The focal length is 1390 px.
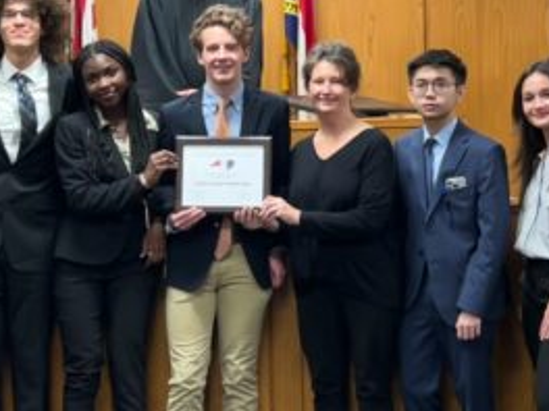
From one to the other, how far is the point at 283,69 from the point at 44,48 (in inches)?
81.9

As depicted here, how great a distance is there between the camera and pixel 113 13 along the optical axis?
6.68m

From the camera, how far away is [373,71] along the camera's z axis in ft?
22.0

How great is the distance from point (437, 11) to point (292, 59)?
74 cm

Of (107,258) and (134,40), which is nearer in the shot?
(107,258)

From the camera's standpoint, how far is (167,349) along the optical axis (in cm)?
470

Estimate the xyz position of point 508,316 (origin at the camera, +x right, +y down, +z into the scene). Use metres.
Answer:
(0.79, 0.38, 4.71)

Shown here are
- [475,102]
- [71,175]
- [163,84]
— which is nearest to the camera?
[71,175]

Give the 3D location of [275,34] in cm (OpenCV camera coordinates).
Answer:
(0, -82, 669)

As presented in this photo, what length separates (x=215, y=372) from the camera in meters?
4.73

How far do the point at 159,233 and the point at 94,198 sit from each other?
0.95 ft

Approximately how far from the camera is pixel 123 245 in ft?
15.0

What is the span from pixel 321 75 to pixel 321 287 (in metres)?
0.70

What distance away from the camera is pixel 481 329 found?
4507 mm

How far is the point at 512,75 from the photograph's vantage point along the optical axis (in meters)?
6.65

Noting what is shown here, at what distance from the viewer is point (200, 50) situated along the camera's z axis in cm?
453

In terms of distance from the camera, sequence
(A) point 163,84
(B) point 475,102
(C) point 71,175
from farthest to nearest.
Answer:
(B) point 475,102, (A) point 163,84, (C) point 71,175

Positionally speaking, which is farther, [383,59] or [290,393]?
[383,59]

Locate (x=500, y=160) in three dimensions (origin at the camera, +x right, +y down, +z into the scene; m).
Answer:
(0.72, -0.14, 4.49)

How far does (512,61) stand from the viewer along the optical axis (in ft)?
21.8

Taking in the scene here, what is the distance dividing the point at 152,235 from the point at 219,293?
0.97ft

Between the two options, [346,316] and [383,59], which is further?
[383,59]

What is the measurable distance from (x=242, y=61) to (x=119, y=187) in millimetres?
583
